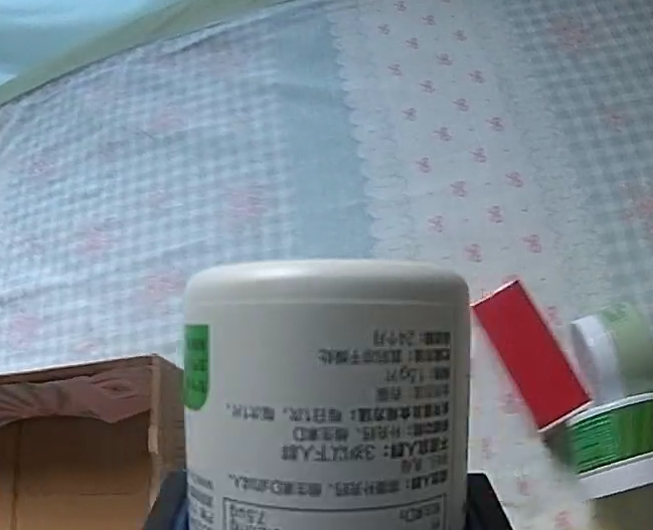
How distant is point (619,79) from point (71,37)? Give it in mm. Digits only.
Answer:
876
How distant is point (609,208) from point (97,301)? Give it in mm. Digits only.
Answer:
455
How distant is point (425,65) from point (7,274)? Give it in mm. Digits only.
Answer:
481
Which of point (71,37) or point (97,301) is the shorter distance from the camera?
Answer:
point (97,301)
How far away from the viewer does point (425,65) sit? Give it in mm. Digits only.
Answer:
558
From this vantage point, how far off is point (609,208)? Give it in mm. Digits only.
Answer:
447
